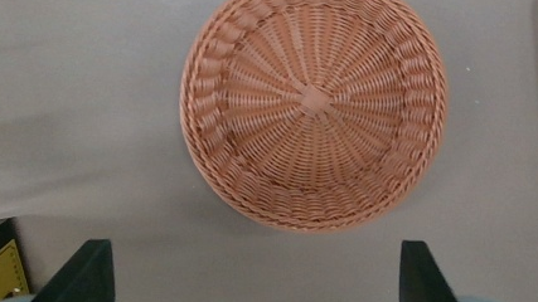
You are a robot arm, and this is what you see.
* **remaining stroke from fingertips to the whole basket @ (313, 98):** 41.8cm
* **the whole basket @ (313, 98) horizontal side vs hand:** right
